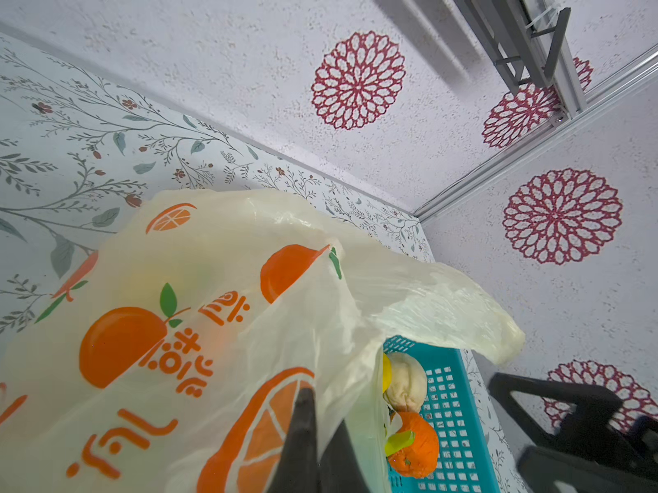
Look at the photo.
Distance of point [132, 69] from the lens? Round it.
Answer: 38 centimeters
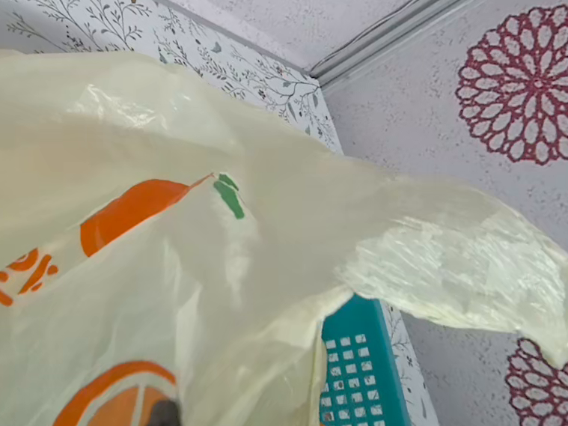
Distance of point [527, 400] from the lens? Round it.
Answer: 76 centimeters
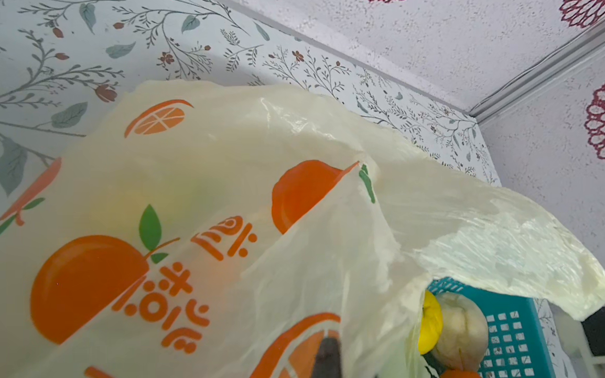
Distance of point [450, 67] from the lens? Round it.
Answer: 67 centimeters
